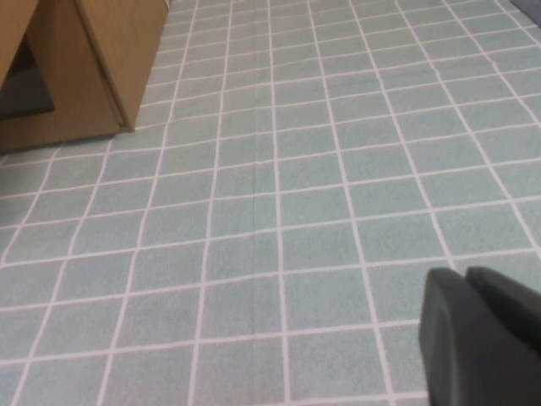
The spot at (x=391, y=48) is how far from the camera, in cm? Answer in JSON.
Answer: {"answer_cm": 51.2}
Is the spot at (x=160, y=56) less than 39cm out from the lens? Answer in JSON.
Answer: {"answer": false}
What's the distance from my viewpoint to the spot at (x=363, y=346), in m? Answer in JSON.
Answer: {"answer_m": 0.263}
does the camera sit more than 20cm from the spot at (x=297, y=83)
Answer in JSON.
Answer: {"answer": true}
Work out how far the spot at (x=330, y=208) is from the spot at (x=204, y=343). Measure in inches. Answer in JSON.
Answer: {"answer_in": 5.0}
